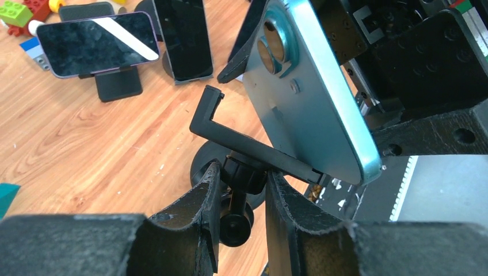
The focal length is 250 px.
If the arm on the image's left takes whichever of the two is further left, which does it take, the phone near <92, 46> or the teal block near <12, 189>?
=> The teal block
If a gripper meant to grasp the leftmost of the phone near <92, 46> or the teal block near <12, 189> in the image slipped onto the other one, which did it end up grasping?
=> The phone
